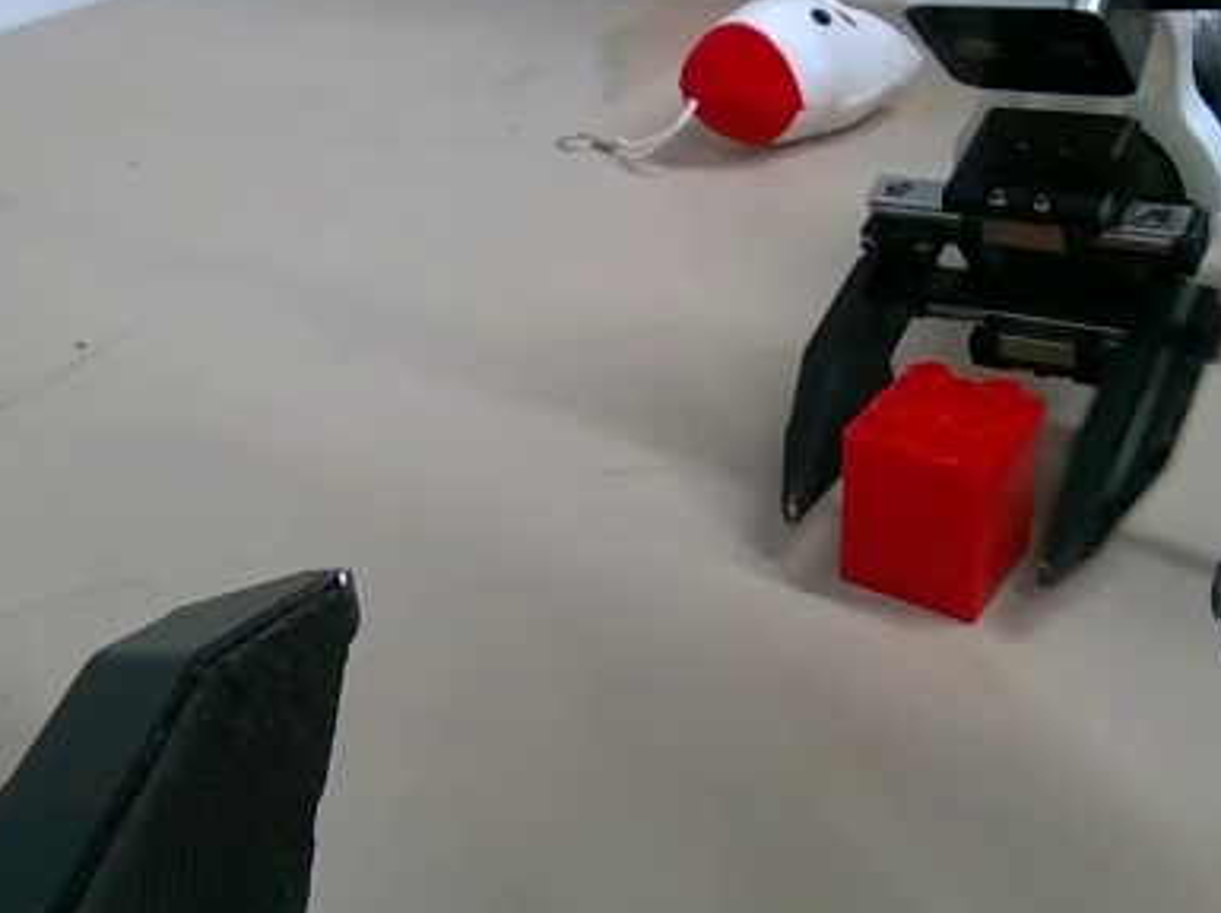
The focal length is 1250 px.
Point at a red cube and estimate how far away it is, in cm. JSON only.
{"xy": [943, 454], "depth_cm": 23.9}
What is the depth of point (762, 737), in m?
0.235
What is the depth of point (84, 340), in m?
0.391
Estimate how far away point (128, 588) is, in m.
0.285
